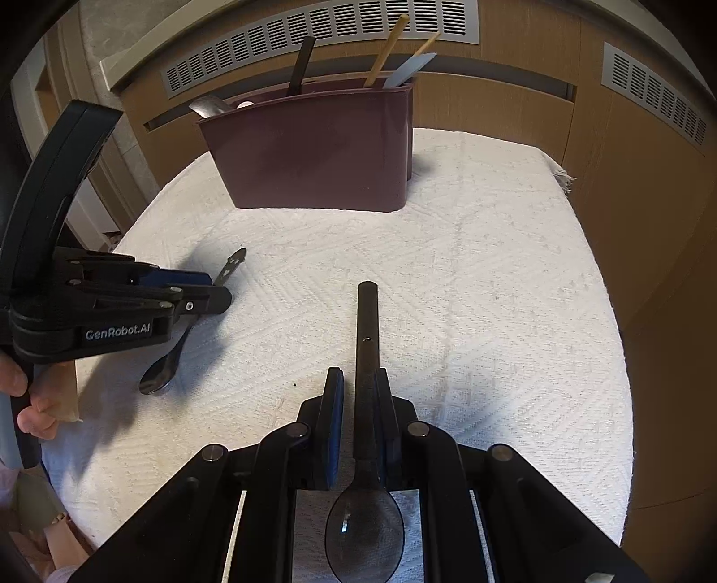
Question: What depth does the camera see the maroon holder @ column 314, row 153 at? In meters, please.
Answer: 0.189

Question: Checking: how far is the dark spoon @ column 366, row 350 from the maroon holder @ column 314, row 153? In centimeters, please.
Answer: 15.3

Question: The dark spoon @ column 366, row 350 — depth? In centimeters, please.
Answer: 14.2

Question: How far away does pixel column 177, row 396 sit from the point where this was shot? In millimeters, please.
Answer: 142

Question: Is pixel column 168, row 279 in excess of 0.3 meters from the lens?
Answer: no

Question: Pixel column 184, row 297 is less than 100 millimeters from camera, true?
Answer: no

